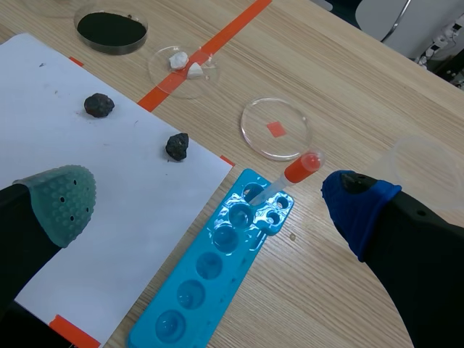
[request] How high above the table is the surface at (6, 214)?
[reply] about 7.5 in
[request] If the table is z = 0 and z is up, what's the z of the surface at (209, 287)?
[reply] about 2.9 in
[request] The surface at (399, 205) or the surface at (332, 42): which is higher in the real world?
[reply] the surface at (399, 205)
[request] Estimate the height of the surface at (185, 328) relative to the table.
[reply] about 2.9 in
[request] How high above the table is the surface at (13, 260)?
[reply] about 7.2 in
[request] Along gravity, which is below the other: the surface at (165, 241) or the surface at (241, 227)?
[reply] the surface at (165, 241)
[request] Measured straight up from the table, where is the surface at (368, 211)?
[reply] about 7.9 in
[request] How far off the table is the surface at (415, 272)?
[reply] about 8.3 in
